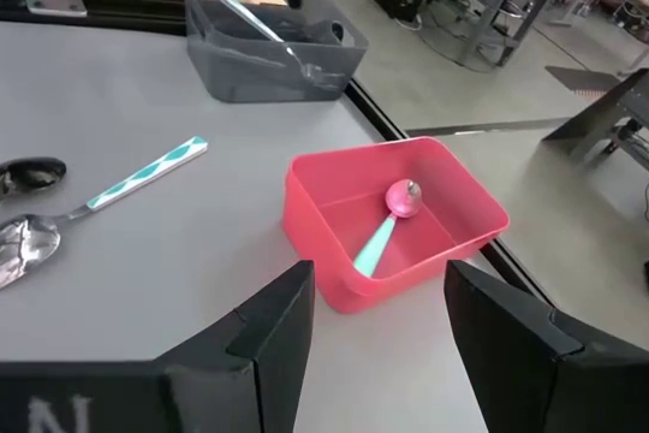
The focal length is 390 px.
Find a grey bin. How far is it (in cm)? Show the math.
Location: (246, 66)
Edges: (188, 51), (364, 51)
Size in the image = 364 − 188 = 176 px
Real size ≈ 20.5 cm
Distance = focal length × real size / size in the image = 390 × 20.5 / 176 = 45.4 cm
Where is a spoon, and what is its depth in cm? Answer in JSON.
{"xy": [22, 242], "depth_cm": 26.1}
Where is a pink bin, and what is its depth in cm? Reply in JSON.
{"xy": [339, 181], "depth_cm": 36.7}
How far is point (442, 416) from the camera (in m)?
0.285
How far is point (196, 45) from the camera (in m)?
0.431
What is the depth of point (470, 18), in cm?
343.6
